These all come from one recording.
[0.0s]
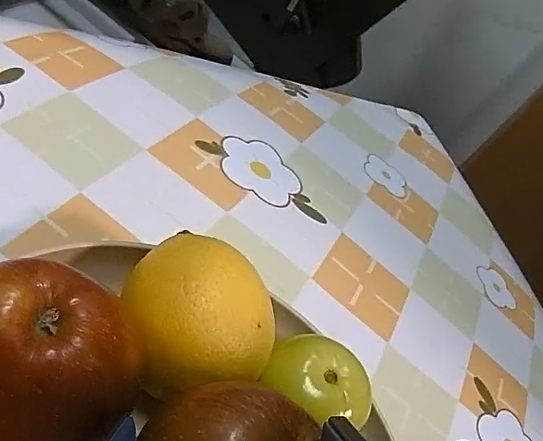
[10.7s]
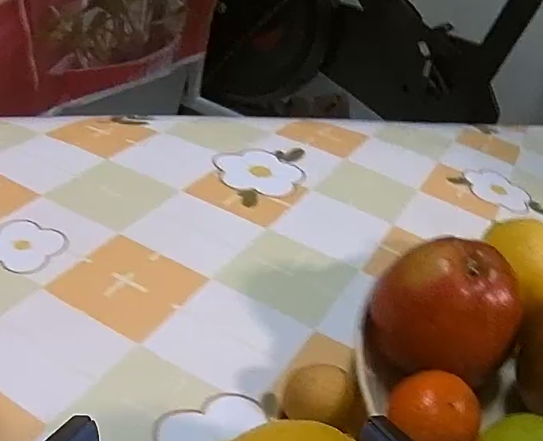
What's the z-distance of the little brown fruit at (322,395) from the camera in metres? 0.208 m
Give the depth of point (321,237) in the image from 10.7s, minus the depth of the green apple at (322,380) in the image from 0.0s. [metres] 0.116 m
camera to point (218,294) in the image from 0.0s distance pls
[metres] 0.191 m
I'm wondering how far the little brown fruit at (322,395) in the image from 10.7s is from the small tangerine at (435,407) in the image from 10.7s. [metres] 0.041 m
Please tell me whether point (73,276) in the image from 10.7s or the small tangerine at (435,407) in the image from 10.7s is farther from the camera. point (73,276) in the image from 10.7s
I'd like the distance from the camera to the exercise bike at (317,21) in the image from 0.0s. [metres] 1.084 m
